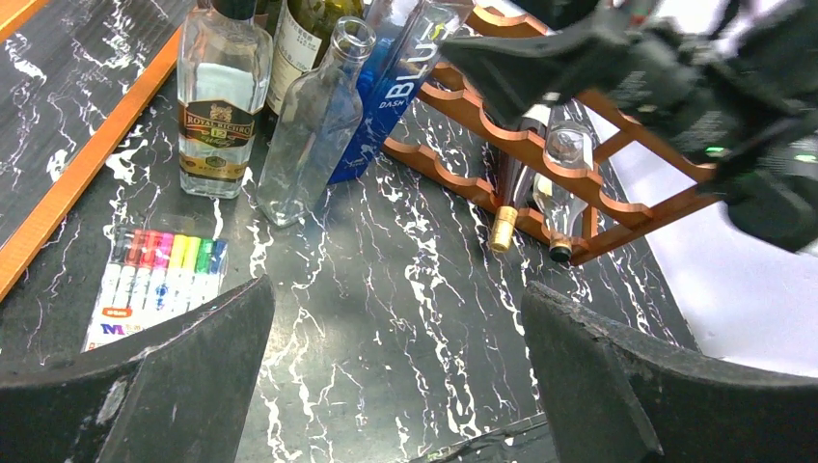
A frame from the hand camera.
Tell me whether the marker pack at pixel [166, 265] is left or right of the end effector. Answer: left
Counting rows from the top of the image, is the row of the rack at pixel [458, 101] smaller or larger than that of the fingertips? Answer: smaller
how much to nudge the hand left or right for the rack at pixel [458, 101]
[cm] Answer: right: 6.9
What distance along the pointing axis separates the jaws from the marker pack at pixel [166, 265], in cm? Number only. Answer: 15.2
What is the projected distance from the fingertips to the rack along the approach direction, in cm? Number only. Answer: 35.0
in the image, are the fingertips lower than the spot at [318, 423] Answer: no
